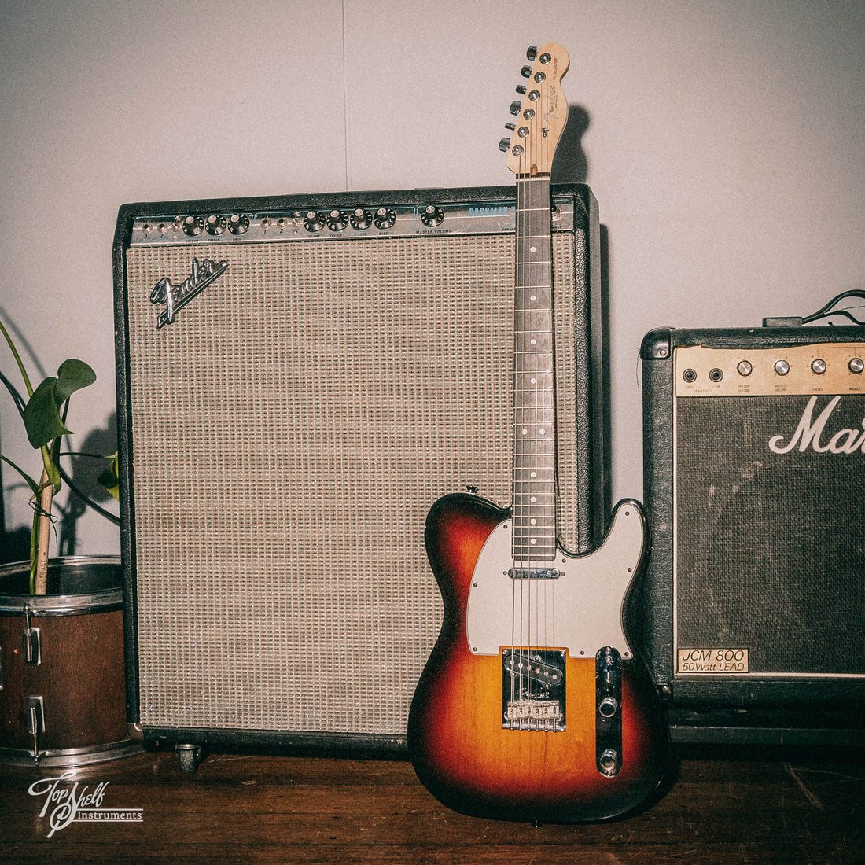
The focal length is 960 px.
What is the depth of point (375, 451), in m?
1.284
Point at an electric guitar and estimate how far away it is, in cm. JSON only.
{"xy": [524, 594], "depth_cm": 119.5}
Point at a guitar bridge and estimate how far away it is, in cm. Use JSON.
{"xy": [533, 690], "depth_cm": 117.4}
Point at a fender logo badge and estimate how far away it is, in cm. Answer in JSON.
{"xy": [184, 288], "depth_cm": 131.5}
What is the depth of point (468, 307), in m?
1.269
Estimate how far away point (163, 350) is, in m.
1.322
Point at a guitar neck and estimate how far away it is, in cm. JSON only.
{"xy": [533, 377], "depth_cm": 122.5}
